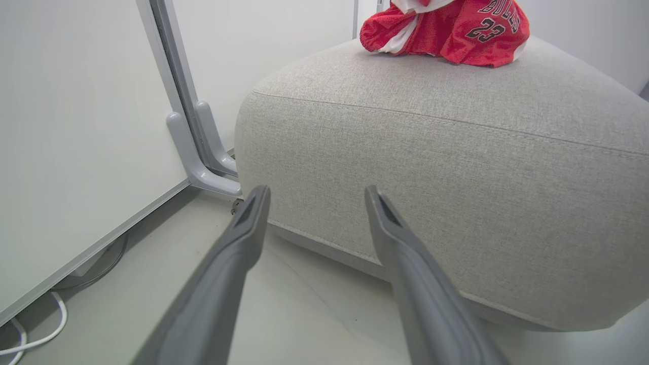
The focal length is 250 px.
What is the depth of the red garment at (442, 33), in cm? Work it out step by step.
True size ≈ 20.8 cm
Edge pixels: (360, 33), (529, 33)
Size in pixels = 529 - 360 = 169 px
Depth = focal length · true size / size in pixels = 250 · 20.8 / 169 = 30.8 cm
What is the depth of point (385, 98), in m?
0.279
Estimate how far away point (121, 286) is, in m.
0.461
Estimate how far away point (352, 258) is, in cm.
39.2
